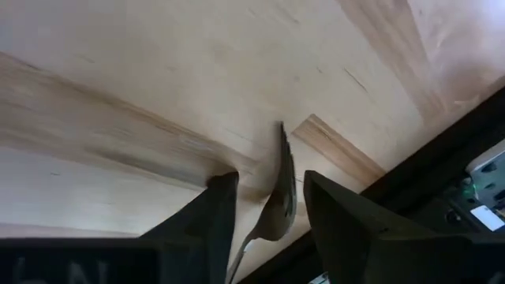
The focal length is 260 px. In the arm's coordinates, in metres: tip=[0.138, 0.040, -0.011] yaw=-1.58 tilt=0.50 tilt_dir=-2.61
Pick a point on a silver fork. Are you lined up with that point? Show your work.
Silver fork: at (277, 201)
Going straight down, the gripper lands at: (275, 183)
Error right in the image: about -0.001 m
Error up in the image: about -0.005 m
Image right, in the arm's axes = (cos(yaw), sin(yaw)) = (cos(-1.58), sin(-1.58)) = (-0.009, -1.000)
Image up, in the arm's axes = (-sin(yaw), cos(yaw)) = (1.000, -0.009)
Move = error right * image right + error up * image up = -0.001 * (-0.009, -1.000) + (-0.005) * (1.000, -0.009) = (-0.005, 0.001) m
Target = tip + move = (0.138, 0.040) + (-0.005, 0.001) = (0.133, 0.041) m
Distance to move = sqrt((-0.005)^2 + 0.001^2) = 0.005 m
Lined up (within 0.02 m)? 0.005 < 0.02, so yes
